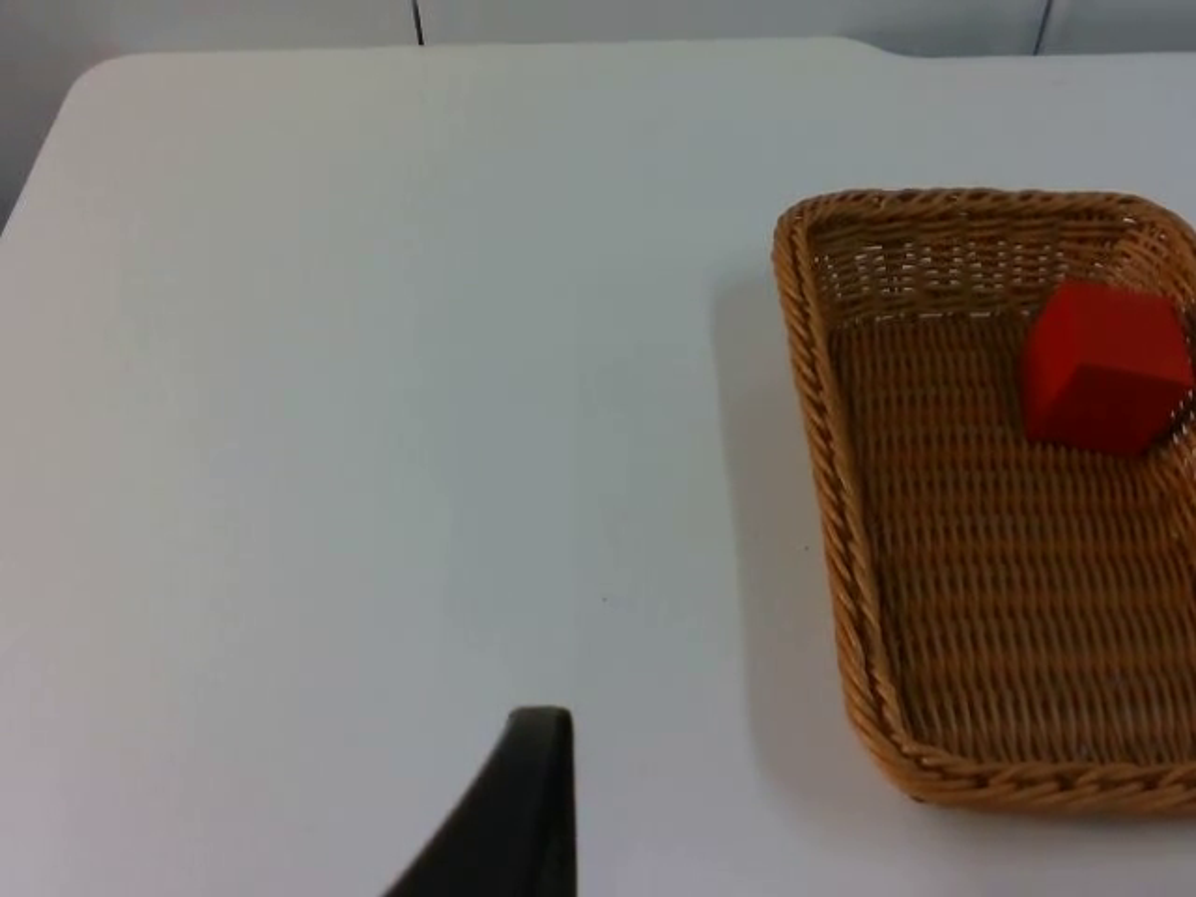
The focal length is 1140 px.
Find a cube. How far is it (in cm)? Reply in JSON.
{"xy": [1105, 367], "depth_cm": 45.2}
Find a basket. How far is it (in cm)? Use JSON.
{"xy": [828, 469], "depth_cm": 42.1}
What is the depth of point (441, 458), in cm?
50.8
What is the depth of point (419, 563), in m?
0.472
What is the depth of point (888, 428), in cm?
50.2
